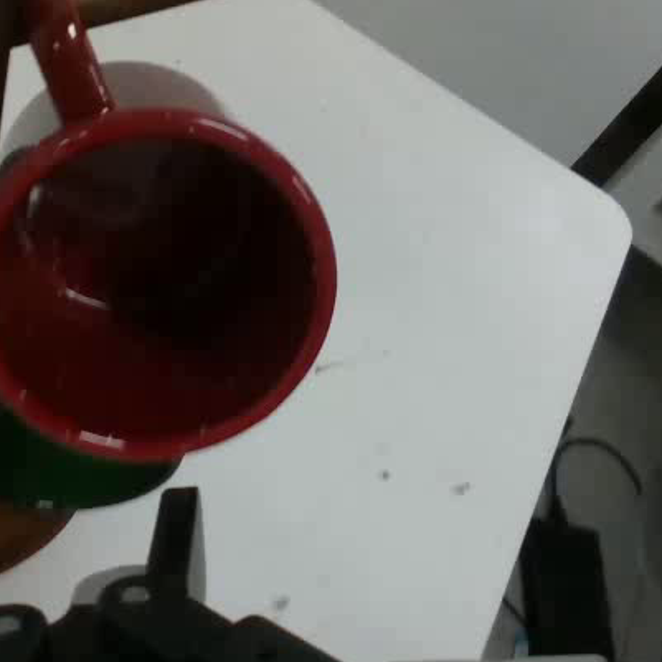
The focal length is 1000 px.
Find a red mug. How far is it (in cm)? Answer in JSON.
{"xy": [149, 281], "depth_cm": 34.5}
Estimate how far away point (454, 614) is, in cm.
51.4
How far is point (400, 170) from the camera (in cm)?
65.7
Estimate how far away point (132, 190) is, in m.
0.326
